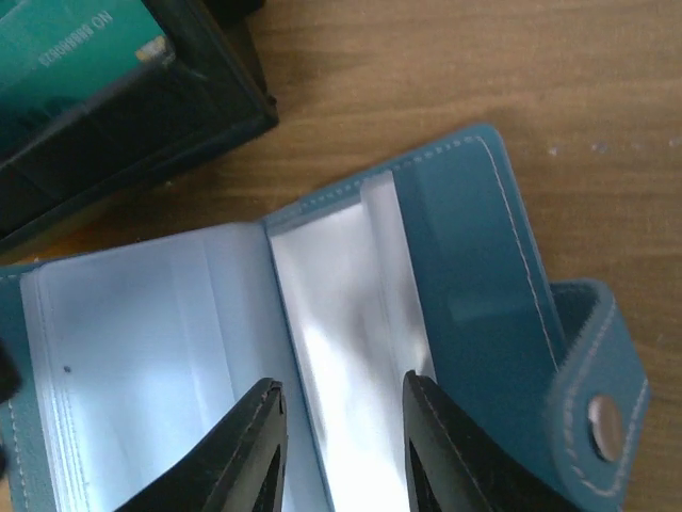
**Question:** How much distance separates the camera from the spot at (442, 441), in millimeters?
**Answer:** 68 millimeters.

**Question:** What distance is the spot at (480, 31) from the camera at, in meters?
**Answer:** 0.115 meters.

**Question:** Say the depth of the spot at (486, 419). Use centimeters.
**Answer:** 9.9 centimeters.

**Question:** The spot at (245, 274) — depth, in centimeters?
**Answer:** 12.1 centimeters.

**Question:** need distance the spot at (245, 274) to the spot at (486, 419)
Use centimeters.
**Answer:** 7.4 centimeters.

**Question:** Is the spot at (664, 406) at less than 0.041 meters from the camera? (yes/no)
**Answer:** No.

